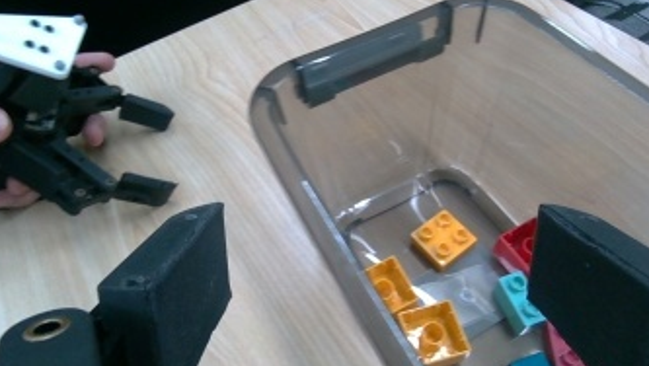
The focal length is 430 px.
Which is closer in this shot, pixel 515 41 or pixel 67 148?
pixel 515 41

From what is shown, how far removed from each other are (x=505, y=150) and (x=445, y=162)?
0.053 meters

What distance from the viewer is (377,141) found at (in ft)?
0.930

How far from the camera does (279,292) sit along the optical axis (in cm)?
28.3

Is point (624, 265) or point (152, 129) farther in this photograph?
point (152, 129)

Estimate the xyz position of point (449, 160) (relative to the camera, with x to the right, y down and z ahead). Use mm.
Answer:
(96, -17, 323)

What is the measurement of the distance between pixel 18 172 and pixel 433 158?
283 millimetres

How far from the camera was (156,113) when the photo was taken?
0.367 m

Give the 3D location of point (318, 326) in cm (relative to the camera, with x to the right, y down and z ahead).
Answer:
(-0.3, 9.2, 26.7)

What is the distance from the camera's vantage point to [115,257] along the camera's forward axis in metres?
0.313

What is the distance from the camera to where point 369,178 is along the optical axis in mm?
308

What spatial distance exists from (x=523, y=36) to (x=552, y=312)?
18.9 centimetres

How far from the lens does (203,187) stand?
0.342 meters

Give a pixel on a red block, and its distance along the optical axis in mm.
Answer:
[519,244], 265 mm

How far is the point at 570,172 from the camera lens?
24.1cm

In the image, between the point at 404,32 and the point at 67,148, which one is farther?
the point at 67,148

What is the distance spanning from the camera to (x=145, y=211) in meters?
0.334
